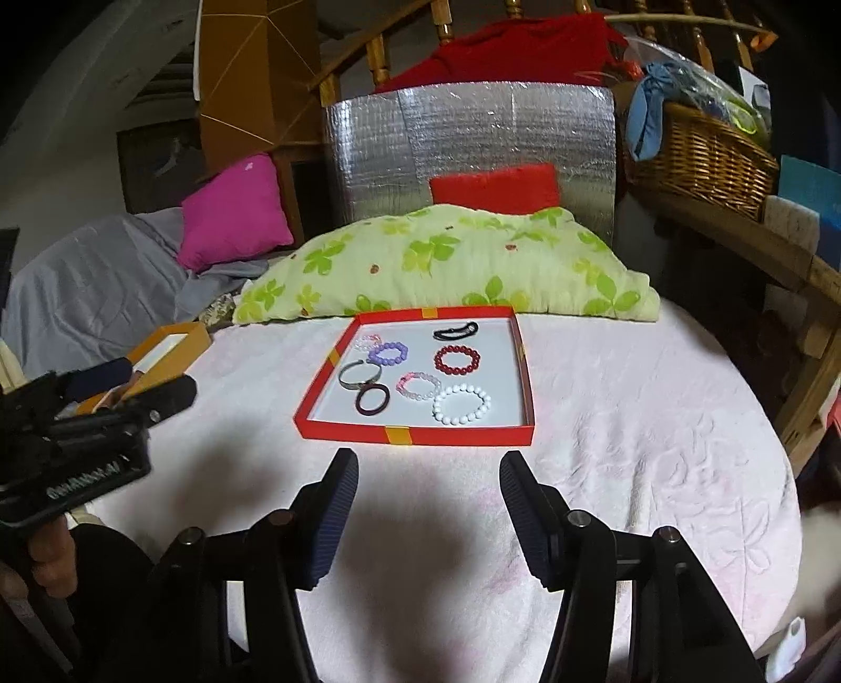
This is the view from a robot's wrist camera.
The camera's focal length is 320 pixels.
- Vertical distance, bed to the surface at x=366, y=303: 30 mm
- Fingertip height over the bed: 157 mm
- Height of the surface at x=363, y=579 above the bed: 0 mm
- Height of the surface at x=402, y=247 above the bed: 109 mm
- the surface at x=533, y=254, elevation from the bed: 101 mm
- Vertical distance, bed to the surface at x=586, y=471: 0 mm
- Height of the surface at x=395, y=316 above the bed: 21 mm
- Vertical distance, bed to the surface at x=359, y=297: 42 mm
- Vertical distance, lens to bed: 262 mm
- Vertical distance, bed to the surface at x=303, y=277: 80 mm
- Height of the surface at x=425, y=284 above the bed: 56 mm
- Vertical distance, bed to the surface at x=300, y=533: 190 mm
